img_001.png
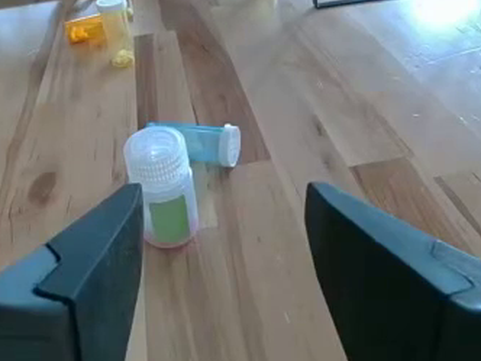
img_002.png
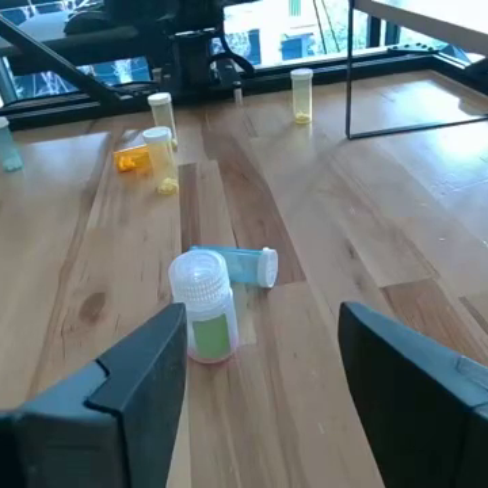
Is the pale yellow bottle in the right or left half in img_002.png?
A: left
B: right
A
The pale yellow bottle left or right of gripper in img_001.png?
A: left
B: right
A
